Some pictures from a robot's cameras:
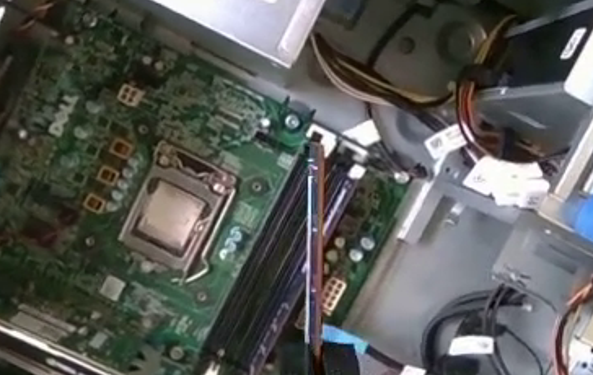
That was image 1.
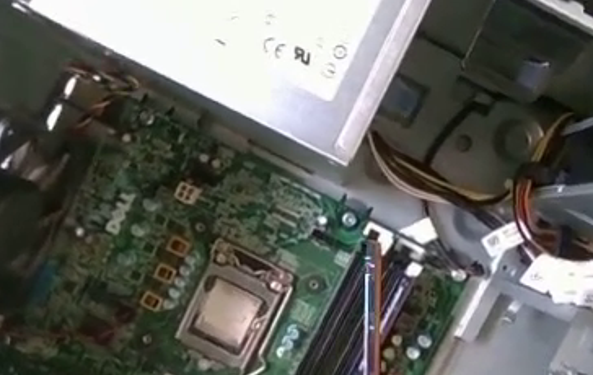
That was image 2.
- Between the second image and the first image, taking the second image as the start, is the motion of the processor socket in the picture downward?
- no
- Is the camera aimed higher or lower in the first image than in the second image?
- lower
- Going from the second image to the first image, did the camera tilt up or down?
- down
